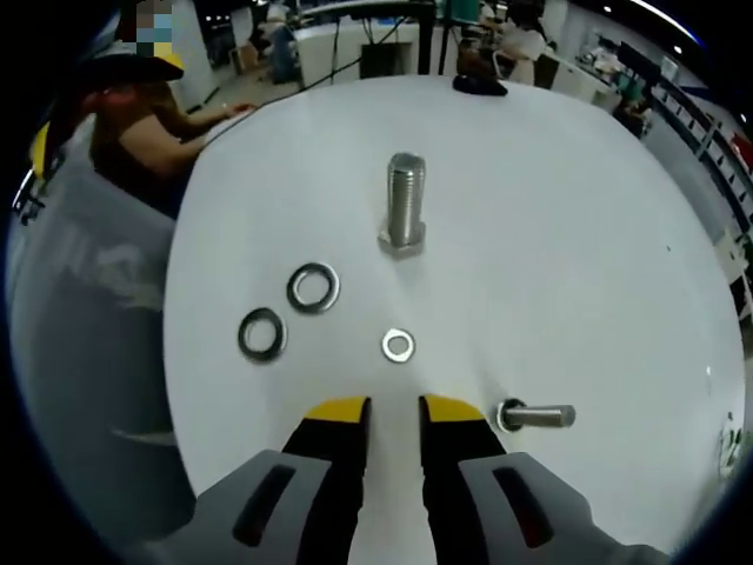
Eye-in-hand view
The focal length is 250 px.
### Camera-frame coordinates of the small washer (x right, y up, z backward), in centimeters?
(0.8, -3.2, -14.1)

